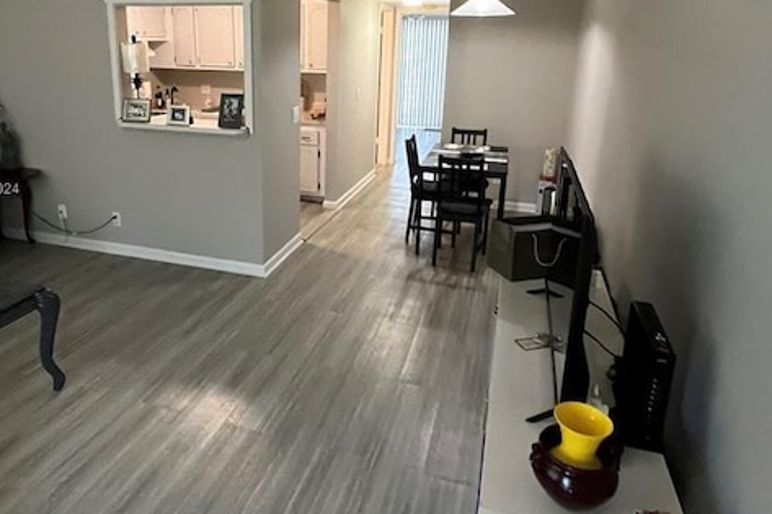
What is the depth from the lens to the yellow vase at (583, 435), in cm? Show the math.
Edges: (583, 402), (583, 469)
Actual size across the line of sight ≈ 14.9 cm
Apparent size = 469 − 402 = 67 px
Focal length ≈ 570 px
Depth = focal length × actual size ÷ apparent size = 570 × 14.9 ÷ 67 = 126.8 cm
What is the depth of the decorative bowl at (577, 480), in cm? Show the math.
Edges: (530, 467), (619, 467)
Actual size across the line of sight ≈ 19.1 cm
Apparent size = 619 − 530 = 89 px
Depth = focal length × actual size ÷ apparent size = 570 × 19.1 ÷ 89 = 122.3 cm
